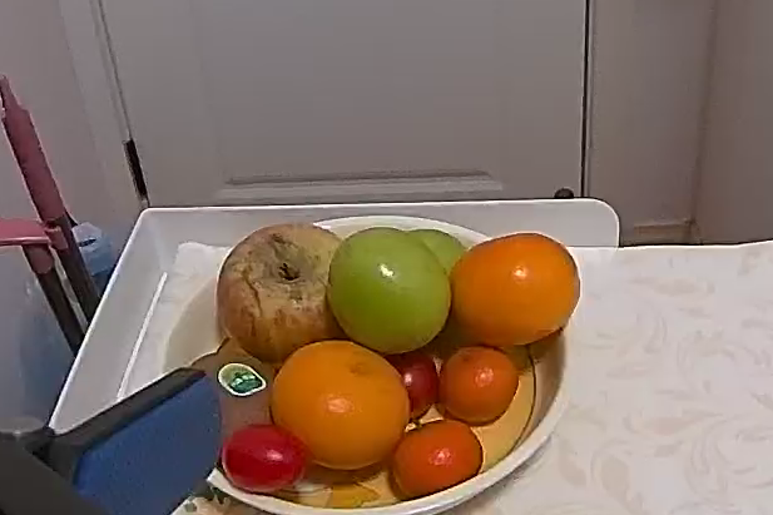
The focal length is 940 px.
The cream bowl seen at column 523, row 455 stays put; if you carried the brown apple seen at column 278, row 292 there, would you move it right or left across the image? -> Right
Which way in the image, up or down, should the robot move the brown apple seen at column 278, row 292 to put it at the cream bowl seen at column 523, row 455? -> Down
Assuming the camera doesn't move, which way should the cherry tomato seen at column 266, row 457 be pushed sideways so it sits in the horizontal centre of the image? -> Right
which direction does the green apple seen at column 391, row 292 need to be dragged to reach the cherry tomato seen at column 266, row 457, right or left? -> Left
